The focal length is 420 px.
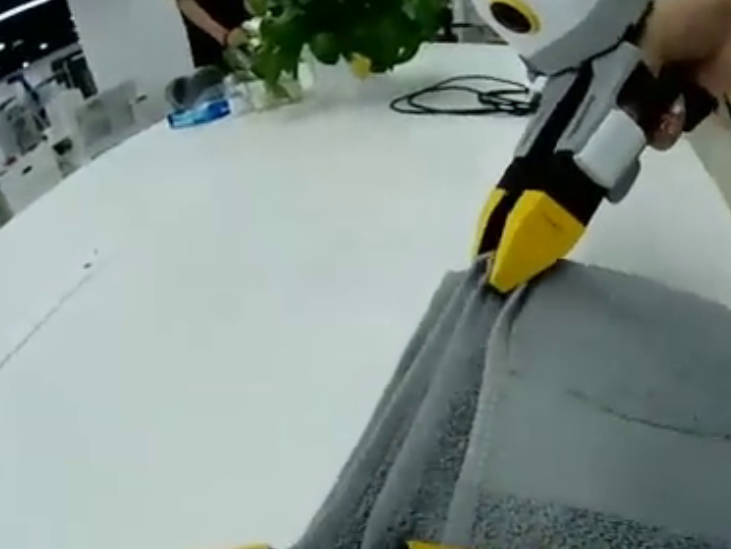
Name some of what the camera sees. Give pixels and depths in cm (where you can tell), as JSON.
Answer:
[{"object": "coiled black cable", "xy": [467, 95]}, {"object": "grey towel", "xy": [622, 451], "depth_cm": 11.6}, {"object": "white table", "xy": [134, 373], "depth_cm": 22.9}, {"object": "green potted plant", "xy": [349, 0], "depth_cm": 55.0}]

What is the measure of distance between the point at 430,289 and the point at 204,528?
18.3cm

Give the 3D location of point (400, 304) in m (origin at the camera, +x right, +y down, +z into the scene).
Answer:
(0.021, 0.018, 0.245)

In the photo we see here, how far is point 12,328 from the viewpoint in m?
0.31

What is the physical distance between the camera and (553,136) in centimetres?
19.6

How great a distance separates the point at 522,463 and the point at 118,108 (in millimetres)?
3079

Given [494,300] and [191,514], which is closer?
[191,514]

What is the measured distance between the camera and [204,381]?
21.5 cm

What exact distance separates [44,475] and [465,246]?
31.6cm

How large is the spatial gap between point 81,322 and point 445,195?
0.33 meters

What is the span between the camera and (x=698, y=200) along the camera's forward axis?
34.0 centimetres

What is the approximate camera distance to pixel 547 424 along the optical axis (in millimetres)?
132

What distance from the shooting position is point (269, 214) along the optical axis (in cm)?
37.0

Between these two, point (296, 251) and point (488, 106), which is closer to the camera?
point (296, 251)

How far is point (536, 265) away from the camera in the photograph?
177mm

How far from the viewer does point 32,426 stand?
202mm

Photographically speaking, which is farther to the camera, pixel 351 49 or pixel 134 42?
pixel 134 42

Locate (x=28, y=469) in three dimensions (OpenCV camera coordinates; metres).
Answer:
(-0.212, 0.107, 0.174)
